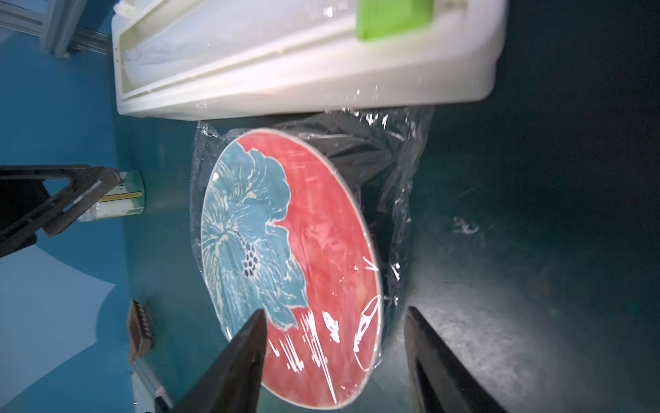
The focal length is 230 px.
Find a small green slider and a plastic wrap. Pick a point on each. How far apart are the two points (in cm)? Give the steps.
Small green slider: at (386, 18), depth ≈ 7.0 cm
Plastic wrap: at (301, 230), depth ≈ 17.7 cm
Gap in the image plane ≈ 8.3 cm
Depth gap = 17.7 - 7.0 = 10.7 cm
Total distance = sqrt(gap in the image plane^2 + depth gap^2) = sqrt(8.3^2 + 10.7^2) = 13.5 cm
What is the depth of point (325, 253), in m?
0.164
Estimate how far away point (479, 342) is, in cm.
13.3
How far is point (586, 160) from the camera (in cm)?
10.4
